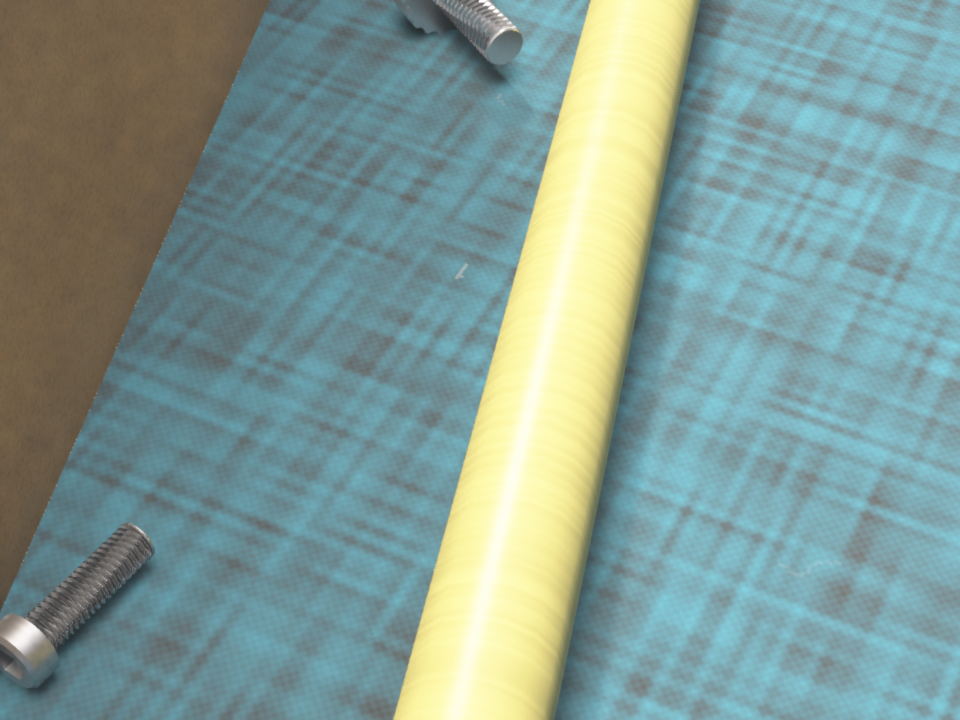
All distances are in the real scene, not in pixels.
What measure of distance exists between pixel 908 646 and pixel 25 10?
0.183 metres

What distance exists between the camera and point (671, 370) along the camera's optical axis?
0.358 meters

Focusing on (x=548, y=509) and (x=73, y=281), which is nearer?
(x=548, y=509)

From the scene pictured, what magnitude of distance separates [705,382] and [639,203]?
38 mm

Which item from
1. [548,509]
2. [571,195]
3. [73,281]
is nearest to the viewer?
[548,509]

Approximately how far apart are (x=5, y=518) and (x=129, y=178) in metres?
0.077

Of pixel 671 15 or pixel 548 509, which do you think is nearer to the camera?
pixel 548 509

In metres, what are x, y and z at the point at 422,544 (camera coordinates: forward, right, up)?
(0.328, -0.010, -0.033)

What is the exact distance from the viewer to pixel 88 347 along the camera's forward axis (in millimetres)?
345

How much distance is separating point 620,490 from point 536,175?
9.1cm

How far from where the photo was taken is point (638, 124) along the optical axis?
0.373m

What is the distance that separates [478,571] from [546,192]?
0.099 metres

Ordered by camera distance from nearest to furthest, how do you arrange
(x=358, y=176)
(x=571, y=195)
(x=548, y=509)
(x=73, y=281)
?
1. (x=548, y=509)
2. (x=73, y=281)
3. (x=571, y=195)
4. (x=358, y=176)

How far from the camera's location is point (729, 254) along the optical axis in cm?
38.1

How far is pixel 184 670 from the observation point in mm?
309

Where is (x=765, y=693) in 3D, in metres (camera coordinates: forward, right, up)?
(0.306, 0.048, -0.056)

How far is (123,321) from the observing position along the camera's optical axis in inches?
14.32

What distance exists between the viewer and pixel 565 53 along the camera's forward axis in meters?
0.430

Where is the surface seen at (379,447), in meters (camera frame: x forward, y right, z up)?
(0.344, -0.019, -0.017)

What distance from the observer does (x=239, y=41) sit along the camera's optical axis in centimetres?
42.2

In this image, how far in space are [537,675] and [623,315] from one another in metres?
0.084

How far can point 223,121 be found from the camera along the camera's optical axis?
0.411m
